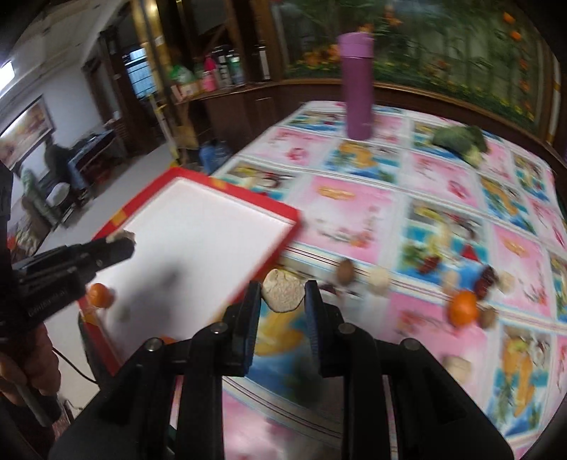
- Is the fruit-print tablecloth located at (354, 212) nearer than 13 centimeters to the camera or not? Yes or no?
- No
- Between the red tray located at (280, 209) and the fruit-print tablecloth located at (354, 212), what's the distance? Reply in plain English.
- A straight line from the red tray located at (280, 209) to the fruit-print tablecloth located at (354, 212) would be 9.1 centimeters long.
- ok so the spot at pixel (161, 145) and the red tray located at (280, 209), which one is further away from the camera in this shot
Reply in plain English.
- Between the spot at pixel (161, 145) and the red tray located at (280, 209), the more distant from the lens is the spot at pixel (161, 145).
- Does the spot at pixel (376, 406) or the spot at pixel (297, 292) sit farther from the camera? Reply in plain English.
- Comparing how far the spot at pixel (376, 406) and the spot at pixel (297, 292) are from the camera, the farther is the spot at pixel (297, 292).
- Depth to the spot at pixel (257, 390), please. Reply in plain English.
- The photo places the spot at pixel (257, 390) at a depth of 14.1 centimeters.
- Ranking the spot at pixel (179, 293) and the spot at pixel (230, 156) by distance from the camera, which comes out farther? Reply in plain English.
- Of the spot at pixel (179, 293) and the spot at pixel (230, 156), the one sitting further away is the spot at pixel (230, 156).
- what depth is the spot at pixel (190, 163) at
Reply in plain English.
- The spot at pixel (190, 163) is at a depth of 198.7 centimeters.
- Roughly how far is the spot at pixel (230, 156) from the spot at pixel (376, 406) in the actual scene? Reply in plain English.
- The straight-line distance between the spot at pixel (230, 156) and the spot at pixel (376, 406) is 168.4 centimeters.
